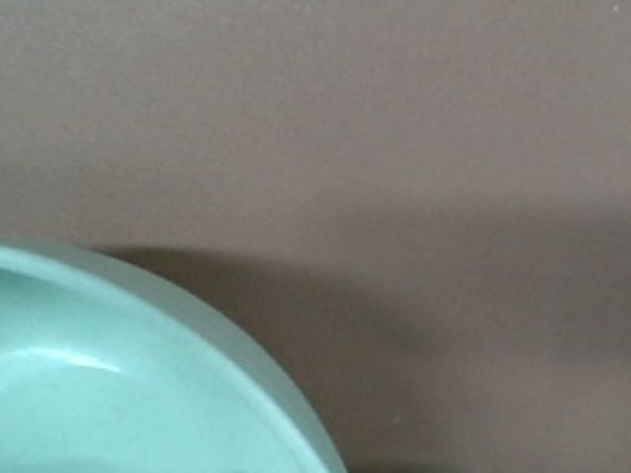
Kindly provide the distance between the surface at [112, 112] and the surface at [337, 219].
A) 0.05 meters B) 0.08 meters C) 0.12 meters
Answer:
A) 0.05 meters
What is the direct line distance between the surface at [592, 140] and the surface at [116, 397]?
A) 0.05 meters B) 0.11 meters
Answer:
B) 0.11 meters
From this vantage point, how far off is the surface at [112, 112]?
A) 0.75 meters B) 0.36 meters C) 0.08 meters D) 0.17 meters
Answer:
D) 0.17 meters
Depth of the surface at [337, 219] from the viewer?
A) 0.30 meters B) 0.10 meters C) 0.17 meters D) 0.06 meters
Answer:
C) 0.17 meters
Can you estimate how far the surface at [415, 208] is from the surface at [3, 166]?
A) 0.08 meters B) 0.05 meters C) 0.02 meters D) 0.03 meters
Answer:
A) 0.08 meters
